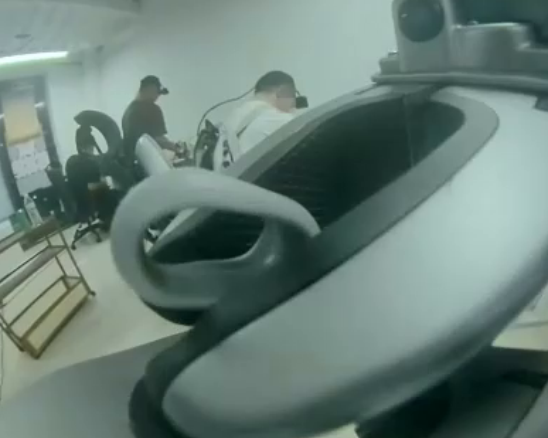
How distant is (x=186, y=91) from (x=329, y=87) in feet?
5.110

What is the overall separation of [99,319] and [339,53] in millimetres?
2591

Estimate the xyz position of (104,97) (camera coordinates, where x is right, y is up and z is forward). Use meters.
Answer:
(-2.828, 1.959, 2.699)

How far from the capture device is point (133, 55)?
215.3 centimetres

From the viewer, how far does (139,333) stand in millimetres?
1055

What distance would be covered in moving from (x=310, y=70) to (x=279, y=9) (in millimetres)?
644

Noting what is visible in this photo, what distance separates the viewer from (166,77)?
6.833ft

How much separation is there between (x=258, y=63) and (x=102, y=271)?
93.29 inches

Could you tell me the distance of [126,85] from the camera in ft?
7.838

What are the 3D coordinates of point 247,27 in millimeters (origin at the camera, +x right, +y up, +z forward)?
(-267, 1733, 1528)

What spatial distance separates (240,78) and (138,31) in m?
1.887

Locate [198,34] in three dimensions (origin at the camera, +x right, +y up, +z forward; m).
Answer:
(-0.804, 1.893, 1.723)

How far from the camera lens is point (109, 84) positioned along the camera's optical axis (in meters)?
2.534

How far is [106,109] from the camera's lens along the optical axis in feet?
9.081

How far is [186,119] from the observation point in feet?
7.217

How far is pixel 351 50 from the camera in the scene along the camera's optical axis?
1312 mm

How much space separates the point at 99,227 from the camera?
2482 millimetres
